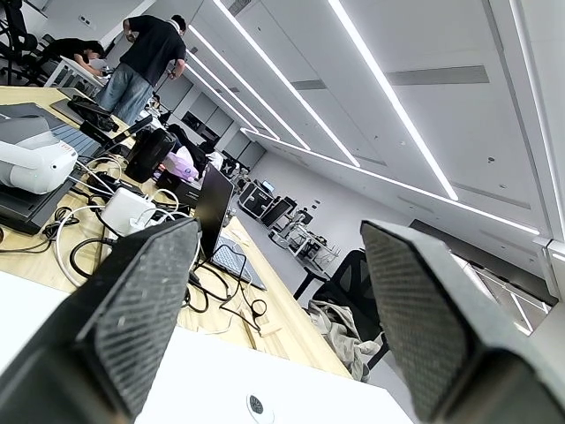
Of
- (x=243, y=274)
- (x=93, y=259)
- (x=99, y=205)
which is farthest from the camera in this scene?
(x=243, y=274)

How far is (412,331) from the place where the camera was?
0.223 ft

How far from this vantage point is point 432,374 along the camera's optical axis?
0.061 metres

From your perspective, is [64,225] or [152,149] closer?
[64,225]

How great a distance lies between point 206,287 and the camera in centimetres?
64.1

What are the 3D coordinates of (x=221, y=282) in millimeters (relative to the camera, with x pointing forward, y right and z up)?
(725, -163, -172)

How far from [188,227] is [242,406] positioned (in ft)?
1.336

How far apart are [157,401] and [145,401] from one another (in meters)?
0.310

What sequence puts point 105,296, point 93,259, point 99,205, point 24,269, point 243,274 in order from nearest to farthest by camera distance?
point 105,296, point 24,269, point 93,259, point 99,205, point 243,274

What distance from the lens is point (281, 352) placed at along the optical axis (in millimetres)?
623

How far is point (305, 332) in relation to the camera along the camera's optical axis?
2.755 ft

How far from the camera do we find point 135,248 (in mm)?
66

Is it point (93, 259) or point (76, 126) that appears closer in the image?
point (93, 259)

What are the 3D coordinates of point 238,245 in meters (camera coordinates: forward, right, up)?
(1.163, -0.184, -0.115)

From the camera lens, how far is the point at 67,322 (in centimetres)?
4.9

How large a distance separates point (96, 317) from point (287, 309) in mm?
902

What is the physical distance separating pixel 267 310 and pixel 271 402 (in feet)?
1.101

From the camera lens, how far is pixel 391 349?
7.9 centimetres

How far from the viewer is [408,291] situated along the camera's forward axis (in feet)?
0.228

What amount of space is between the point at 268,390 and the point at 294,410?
0.056 m

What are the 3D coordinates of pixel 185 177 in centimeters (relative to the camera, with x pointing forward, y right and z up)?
(110.2, -39.2, 17.2)

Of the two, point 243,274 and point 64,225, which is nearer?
point 64,225
